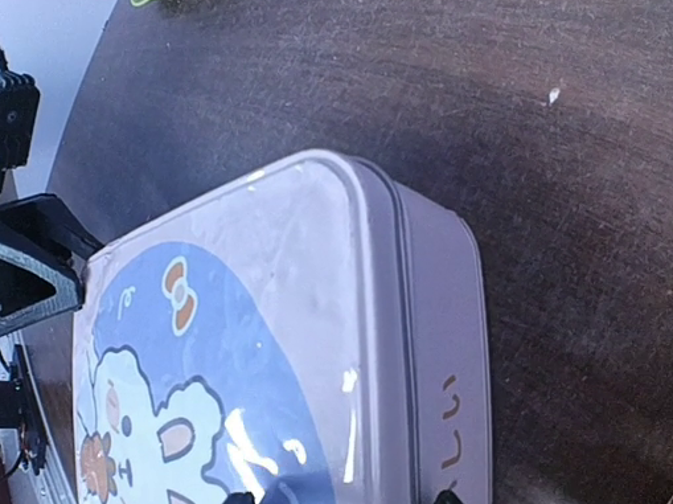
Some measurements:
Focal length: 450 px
Nearer to camera: the surface at (352, 487), or the surface at (511, 205)?
the surface at (352, 487)
Find the distance between the surface at (3, 102) and the camera.
17.9 cm
Check if the surface at (202, 352) is closer to camera than the surface at (27, 168).
yes
Guess how far the surface at (554, 90) is from the lens.
12.4 cm
